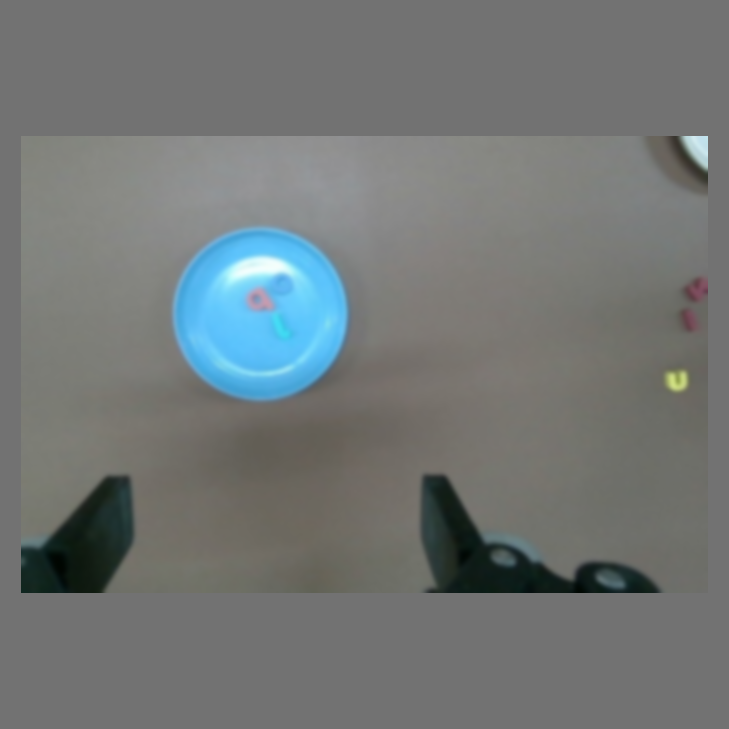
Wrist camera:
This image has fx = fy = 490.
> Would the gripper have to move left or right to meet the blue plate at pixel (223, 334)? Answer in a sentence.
The side of the gripper that the blue plate at pixel (223, 334) is on is the left.
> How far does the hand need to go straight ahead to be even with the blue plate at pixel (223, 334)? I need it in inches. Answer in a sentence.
The fingertips would come level with the blue plate at pixel (223, 334) after a forward move of 16.3in.
